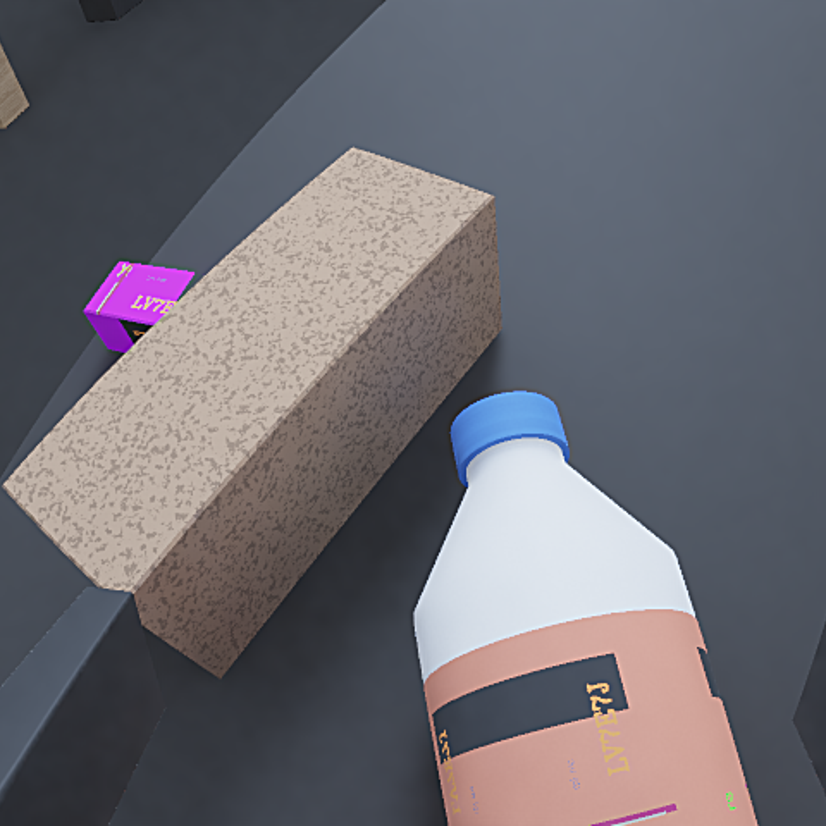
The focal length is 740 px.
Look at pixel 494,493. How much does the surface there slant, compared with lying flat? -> 38 degrees
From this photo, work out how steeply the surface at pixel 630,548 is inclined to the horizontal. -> 31 degrees
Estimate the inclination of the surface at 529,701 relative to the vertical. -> 70 degrees
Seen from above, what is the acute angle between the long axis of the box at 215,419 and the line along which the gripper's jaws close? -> 58 degrees
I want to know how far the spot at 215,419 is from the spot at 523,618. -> 8.8 cm
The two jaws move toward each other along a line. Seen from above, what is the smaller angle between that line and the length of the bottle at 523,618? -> 78 degrees
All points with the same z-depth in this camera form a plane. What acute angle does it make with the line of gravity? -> 55 degrees
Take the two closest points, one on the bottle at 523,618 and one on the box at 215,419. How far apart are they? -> 2.4 cm
